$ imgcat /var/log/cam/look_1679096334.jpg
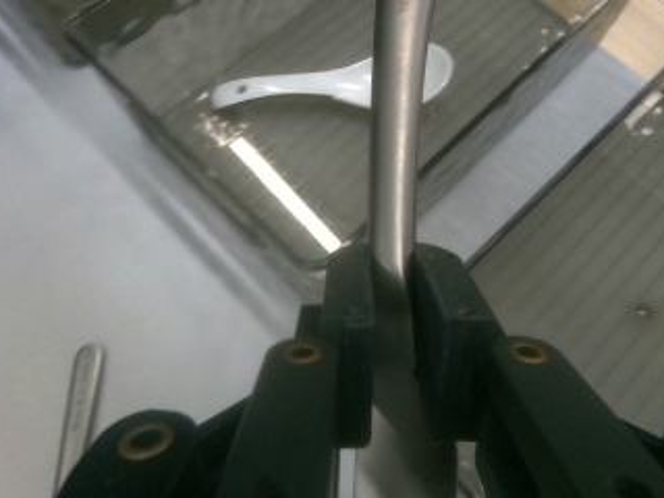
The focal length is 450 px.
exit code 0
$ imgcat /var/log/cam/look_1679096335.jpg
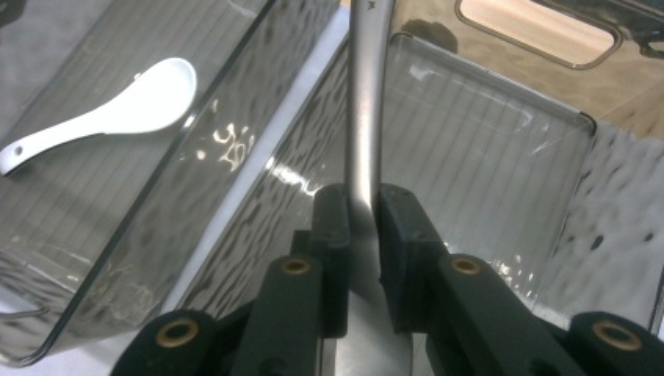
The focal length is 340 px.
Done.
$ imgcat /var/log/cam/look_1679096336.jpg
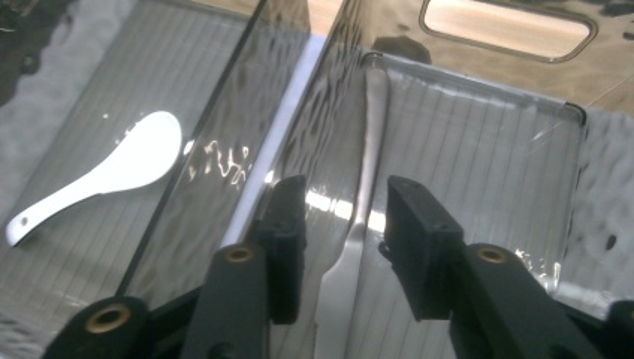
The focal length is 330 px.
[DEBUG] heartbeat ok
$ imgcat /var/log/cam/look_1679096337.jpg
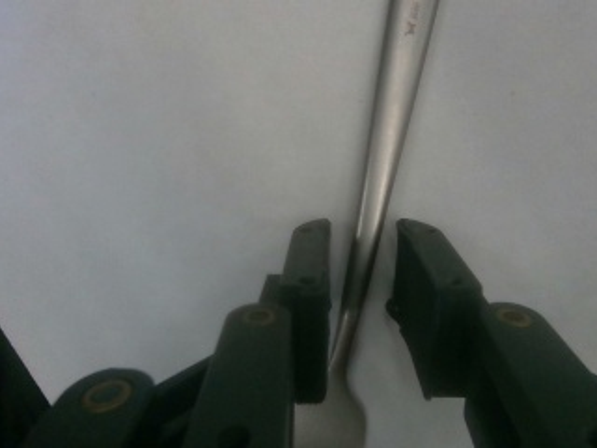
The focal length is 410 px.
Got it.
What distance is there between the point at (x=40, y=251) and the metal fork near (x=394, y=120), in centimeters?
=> 10.5
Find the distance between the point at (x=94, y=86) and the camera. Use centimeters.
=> 11.5
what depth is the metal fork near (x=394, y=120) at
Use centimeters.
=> 10.7
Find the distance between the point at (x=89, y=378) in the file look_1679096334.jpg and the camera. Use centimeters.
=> 21.4
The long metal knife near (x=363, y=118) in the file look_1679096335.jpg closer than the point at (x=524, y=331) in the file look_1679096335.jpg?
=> no
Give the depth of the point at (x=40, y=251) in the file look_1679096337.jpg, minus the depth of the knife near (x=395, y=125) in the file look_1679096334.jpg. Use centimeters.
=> 3.1
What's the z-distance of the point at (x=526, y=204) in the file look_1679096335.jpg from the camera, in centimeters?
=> 20.5
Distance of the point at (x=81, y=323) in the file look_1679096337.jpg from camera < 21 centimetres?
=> yes
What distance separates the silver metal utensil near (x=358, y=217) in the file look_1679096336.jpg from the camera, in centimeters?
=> 19.6
